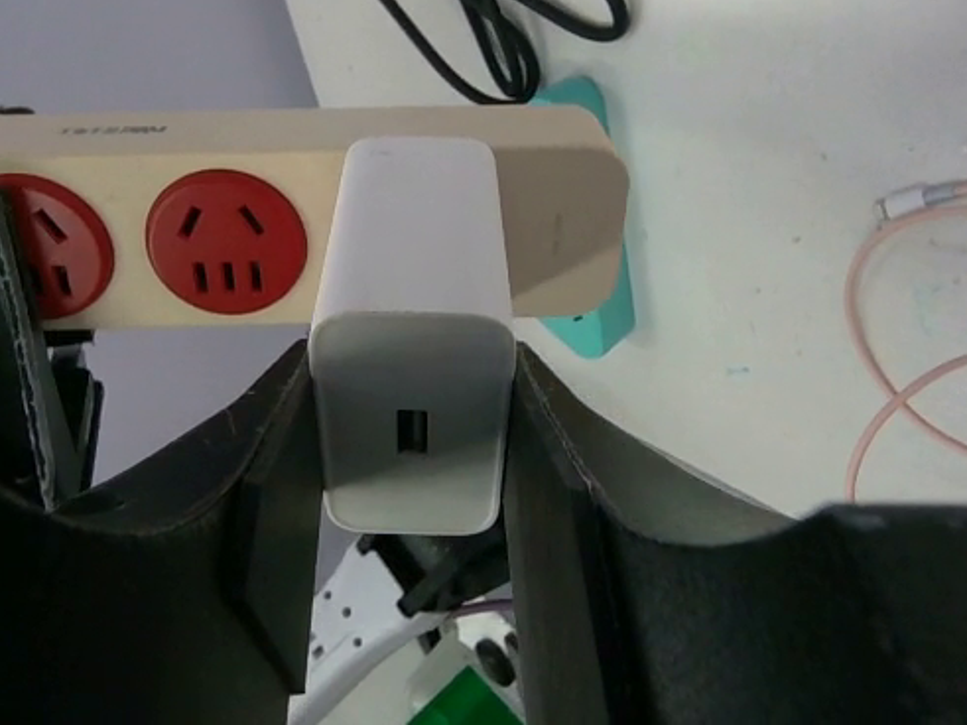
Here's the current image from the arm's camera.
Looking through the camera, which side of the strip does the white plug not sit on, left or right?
left

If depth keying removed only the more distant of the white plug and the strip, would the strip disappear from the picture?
yes

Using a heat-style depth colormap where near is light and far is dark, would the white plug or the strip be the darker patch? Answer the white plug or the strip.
the strip

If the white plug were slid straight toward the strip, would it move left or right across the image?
left

